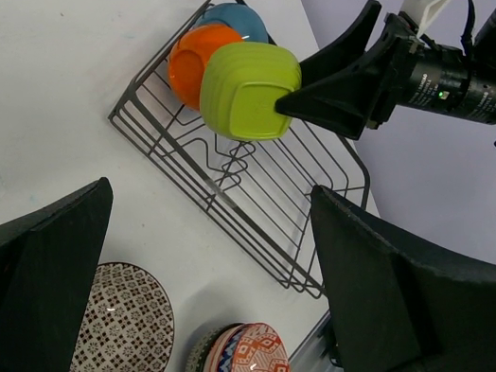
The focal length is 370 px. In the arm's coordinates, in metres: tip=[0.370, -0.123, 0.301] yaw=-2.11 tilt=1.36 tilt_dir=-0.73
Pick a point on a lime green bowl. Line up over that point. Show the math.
Lime green bowl: at (248, 76)
Where the gripper would land: (15, 253)
Offset right in the picture ≈ 0.108 m
Offset up in the picture ≈ 0.146 m
Picture right, in the arm's axes = (cos(yaw), sin(yaw)) = (cos(-2.11), sin(-2.11)) = (-0.513, -0.858)
Picture up, in the arm's axes = (-sin(yaw), cos(yaw)) = (0.858, -0.513)
Move = offset right × picture right + offset up × picture up = 0.108 × (-0.513, -0.858) + 0.146 × (0.858, -0.513) = (0.070, -0.168) m
Goal = tip + move = (0.370, -0.123) + (0.070, -0.168) = (0.440, -0.291) m
Length of the move = √(0.070² + (-0.168)²) = 0.182 m
Lined up before the move (within 0.02 m)? 0.182 ≥ 0.02, so no
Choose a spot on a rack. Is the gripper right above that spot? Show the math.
Rack: at (252, 186)
Where the gripper would land: (15, 253)
Offset right in the picture ≈ 0.319 m
Offset up in the picture ≈ 0.134 m
Picture right, in the arm's axes = (cos(yaw), sin(yaw)) = (cos(-2.11), sin(-2.11)) = (-0.513, -0.858)
Picture up, in the arm's axes = (-sin(yaw), cos(yaw)) = (0.858, -0.513)
Move = offset right × picture right + offset up × picture up = 0.319 × (-0.513, -0.858) + 0.134 × (0.858, -0.513) = (-0.049, -0.342) m
Goal = tip + move = (0.370, -0.123) + (-0.049, -0.342) = (0.321, -0.465) m
Length of the move = √((-0.049)² + (-0.342)²) = 0.345 m
Lined up (within 0.02 m)? 0.345 ≥ 0.02, so no
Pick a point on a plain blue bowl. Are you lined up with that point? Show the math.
Plain blue bowl: at (239, 17)
Where the gripper would land: (15, 253)
Offset right in the picture ≈ 0.165 m
Offset up in the picture ≈ 0.295 m
Picture right, in the arm's axes = (cos(yaw), sin(yaw)) = (cos(-2.11), sin(-2.11)) = (-0.513, -0.858)
Picture up, in the arm's axes = (-sin(yaw), cos(yaw)) = (0.858, -0.513)
Move = offset right × picture right + offset up × picture up = 0.165 × (-0.513, -0.858) + 0.295 × (0.858, -0.513) = (0.168, -0.293) m
Goal = tip + move = (0.370, -0.123) + (0.168, -0.293) = (0.538, -0.416) m
Length of the move = √(0.168² + (-0.293)²) = 0.338 m
Lined up (within 0.02 m)? 0.338 ≥ 0.02, so no
